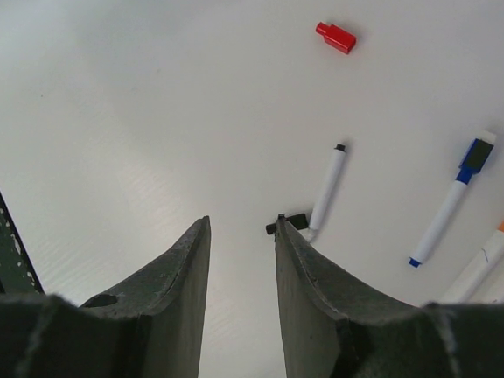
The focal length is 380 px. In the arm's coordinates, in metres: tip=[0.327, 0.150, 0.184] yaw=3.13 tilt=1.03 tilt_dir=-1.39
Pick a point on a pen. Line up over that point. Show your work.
Pen: pixel (481, 146)
Where the gripper would land: (305, 227)
Gap right in the picture ~ 0.129 m
Gap up in the picture ~ 0.057 m
Picture right, in the arm's axes = (cos(yaw), sin(yaw)) = (cos(3.13), sin(3.13)) = (-1.000, 0.012)
Picture up, in the arm's axes = (-sin(yaw), cos(yaw)) = (-0.012, -1.000)
Move = gap right * picture right + gap up * picture up = 0.129 * (-1.000, 0.012) + 0.057 * (-0.012, -1.000) = (-0.130, -0.055) m
Goal = tip + move = (0.327, 0.150) + (-0.130, -0.055) = (0.197, 0.095) m
Distance to move = sqrt((-0.130)**2 + (-0.055)**2) = 0.141 m
Lined up already (within 0.02 m)? 0.141 >= 0.02, so no
